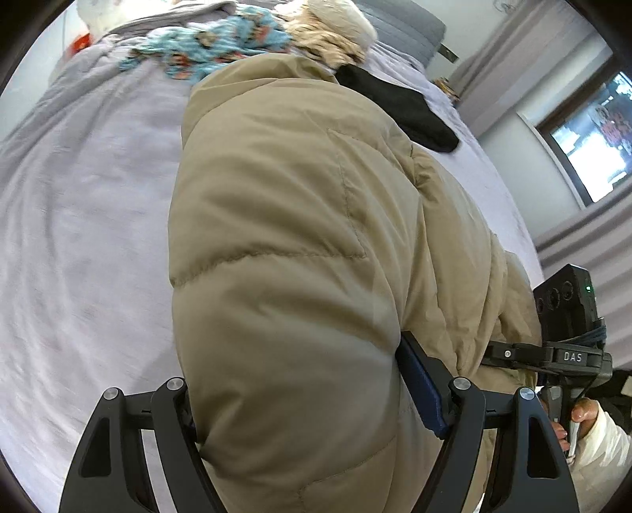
Between the black garment located at (407,110) and the spot at (323,386), the nearer to the camera turns out to be the spot at (323,386).
Measured from the camera, the closer of the spot at (254,121) and the spot at (132,333) is the spot at (254,121).
Comparing the large tan puffer jacket located at (300,245) with the spot at (144,104), the nearer to the camera is the large tan puffer jacket located at (300,245).
